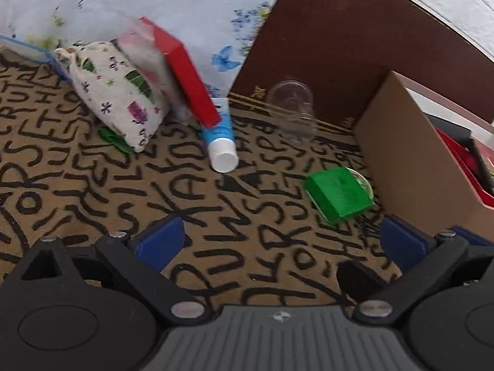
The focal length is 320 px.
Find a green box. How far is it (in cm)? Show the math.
Pixel: (336, 192)
Endpoints: (323, 170), (354, 216)
Apparent size = √((354 - 323)² + (216 - 170)²) = 55 px
Real size ≈ 6.3 cm
Depth = focal length · real size / apparent size = 320 · 6.3 / 55 = 36.7 cm
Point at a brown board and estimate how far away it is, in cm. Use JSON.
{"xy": [336, 30], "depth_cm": 41.3}
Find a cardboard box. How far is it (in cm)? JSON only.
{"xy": [419, 182], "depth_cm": 33.0}
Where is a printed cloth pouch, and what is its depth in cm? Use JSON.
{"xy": [119, 95], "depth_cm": 28.5}
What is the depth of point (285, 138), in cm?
41.9
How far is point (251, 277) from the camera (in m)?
0.24
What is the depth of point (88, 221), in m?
0.21
